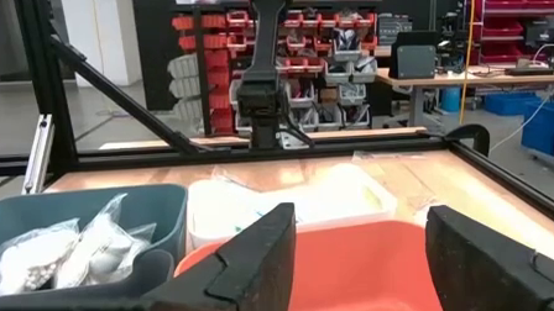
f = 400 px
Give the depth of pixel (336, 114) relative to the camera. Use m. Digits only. 2.37
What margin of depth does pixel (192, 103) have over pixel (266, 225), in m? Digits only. 2.71
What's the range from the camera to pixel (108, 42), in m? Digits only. 4.67
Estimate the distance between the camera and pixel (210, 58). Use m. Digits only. 2.54
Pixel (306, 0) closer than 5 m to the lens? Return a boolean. True
